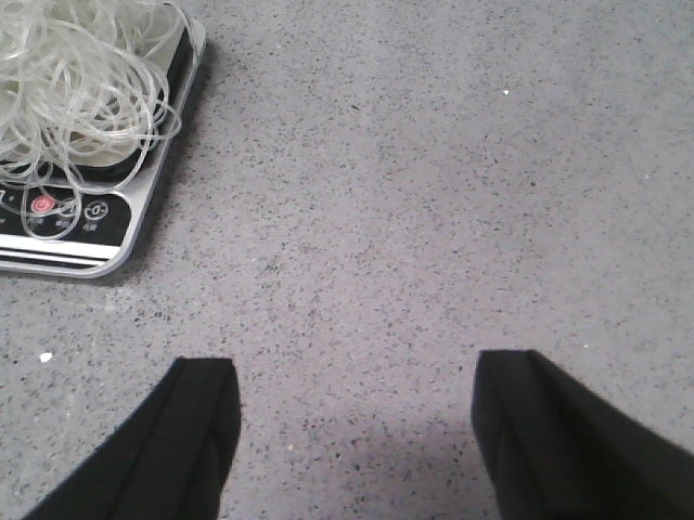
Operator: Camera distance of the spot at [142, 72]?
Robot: 32.4 cm.
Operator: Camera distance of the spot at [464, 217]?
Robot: 32.5 cm.
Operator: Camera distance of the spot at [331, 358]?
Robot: 27.5 cm.
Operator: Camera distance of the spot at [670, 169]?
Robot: 35.2 cm.
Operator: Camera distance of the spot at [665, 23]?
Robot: 43.3 cm.
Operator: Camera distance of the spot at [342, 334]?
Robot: 28.2 cm.
